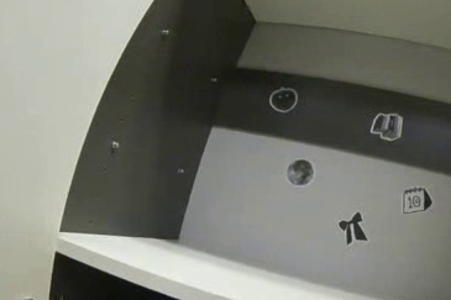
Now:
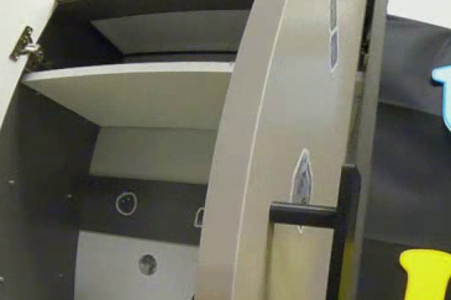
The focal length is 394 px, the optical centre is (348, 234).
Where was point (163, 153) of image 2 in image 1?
[339, 54]
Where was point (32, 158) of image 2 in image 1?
[188, 19]
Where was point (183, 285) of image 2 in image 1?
[344, 202]
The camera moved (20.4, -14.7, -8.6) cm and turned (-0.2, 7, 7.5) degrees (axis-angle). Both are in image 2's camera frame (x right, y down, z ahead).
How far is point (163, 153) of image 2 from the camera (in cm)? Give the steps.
Match in image 1: (339, 54)
Lens distortion: too large to triangulate
Estimated depth ≈ 62.9 cm
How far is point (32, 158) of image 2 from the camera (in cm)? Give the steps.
Match in image 1: (188, 19)
Lens distortion: too large to triangulate
Estimated depth ≈ 45.8 cm
